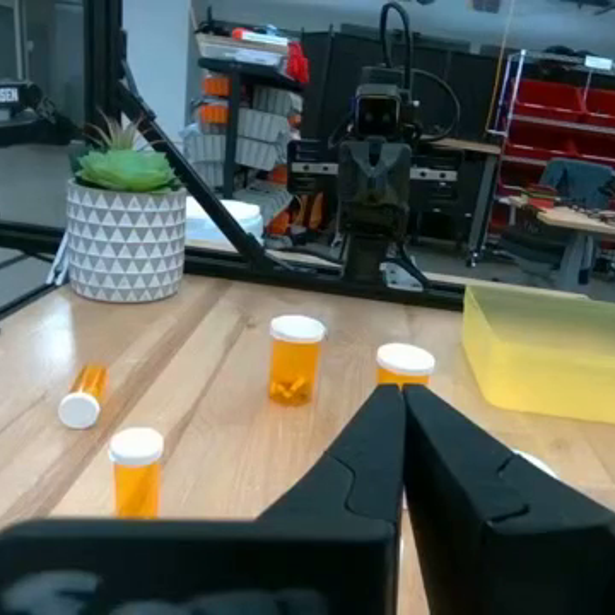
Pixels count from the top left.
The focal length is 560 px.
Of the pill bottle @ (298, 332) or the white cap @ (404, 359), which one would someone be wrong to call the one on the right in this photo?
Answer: The pill bottle.
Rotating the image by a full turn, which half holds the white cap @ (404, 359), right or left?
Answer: Right.
